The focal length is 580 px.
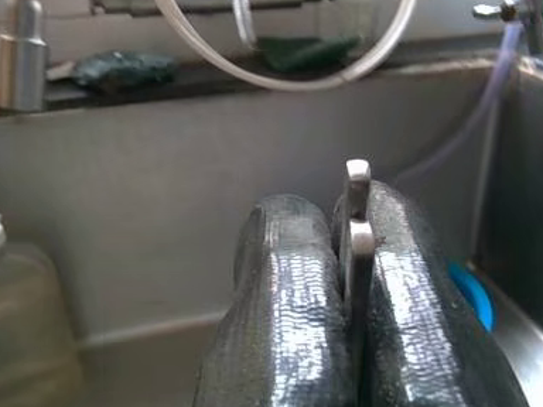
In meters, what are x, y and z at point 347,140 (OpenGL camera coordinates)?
(0.065, 0.054, -0.475)

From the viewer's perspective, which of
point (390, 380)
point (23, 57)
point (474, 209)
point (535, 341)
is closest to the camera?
point (390, 380)

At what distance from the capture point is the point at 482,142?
504 millimetres

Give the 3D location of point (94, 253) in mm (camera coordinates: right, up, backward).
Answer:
(-142, -40, -455)

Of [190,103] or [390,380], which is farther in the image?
[190,103]

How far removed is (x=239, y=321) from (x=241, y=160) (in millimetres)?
395

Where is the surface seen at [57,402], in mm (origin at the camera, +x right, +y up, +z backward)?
(-164, -152, -438)

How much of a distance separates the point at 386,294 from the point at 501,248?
1.606 ft

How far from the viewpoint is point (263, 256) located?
73 millimetres

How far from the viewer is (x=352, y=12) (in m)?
0.461

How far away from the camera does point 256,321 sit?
64 millimetres

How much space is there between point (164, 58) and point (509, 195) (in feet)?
1.041

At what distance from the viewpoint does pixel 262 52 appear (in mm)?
445

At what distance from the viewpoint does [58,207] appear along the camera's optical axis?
432 millimetres

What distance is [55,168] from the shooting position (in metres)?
0.419

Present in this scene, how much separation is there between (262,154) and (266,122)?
28 mm

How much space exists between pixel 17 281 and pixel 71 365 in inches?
3.62

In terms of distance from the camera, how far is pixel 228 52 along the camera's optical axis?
0.429 metres

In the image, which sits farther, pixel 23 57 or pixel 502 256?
pixel 502 256

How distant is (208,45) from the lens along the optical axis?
1.306 feet

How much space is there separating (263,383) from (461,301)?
1.03 inches

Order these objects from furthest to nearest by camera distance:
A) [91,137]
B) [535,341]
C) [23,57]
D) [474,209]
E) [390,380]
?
1. [474,209]
2. [535,341]
3. [91,137]
4. [23,57]
5. [390,380]
